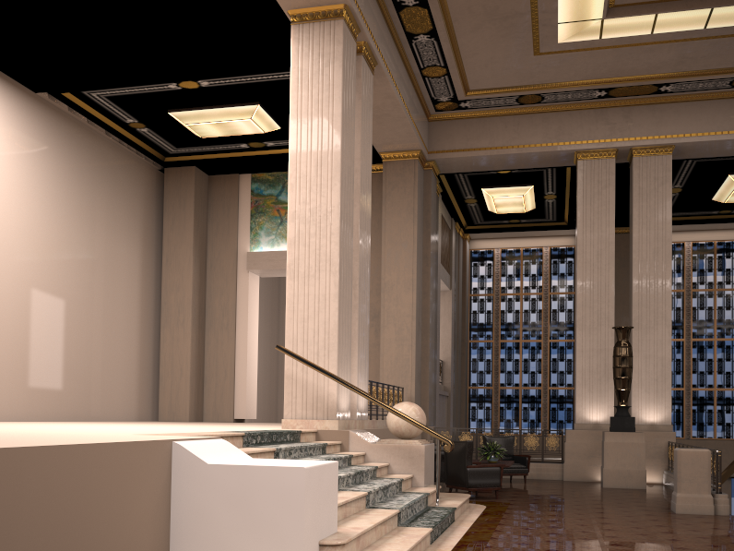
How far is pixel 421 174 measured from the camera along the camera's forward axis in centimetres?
1680

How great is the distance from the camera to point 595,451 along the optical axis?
15.0 meters

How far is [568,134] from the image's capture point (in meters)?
16.3

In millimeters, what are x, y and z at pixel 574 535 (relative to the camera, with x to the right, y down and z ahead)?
(2052, 2559, 7833)

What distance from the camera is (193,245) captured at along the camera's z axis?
17.2m

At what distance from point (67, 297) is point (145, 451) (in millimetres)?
10077

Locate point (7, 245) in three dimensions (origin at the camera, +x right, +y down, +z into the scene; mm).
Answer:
(-5610, -461, 12700)

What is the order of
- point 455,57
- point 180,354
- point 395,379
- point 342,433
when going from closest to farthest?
point 342,433 < point 455,57 < point 395,379 < point 180,354

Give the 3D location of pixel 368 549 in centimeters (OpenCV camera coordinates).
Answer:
(1, 203, 585)

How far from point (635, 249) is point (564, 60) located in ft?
12.4

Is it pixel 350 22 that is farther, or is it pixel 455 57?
pixel 455 57

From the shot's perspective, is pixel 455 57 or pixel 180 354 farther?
pixel 180 354

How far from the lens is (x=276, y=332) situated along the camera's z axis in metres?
24.7

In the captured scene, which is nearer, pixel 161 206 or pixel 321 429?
pixel 321 429

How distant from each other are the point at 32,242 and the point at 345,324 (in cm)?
601

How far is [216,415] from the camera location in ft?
56.3

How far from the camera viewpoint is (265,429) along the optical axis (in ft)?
31.0

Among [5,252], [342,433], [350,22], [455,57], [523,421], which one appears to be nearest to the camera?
[342,433]

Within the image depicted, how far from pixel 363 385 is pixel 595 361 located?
606 centimetres

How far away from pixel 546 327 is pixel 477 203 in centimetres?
461

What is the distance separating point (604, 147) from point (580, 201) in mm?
1083

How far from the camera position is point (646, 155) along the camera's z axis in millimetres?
16092

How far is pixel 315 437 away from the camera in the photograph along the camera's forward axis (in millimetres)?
9966
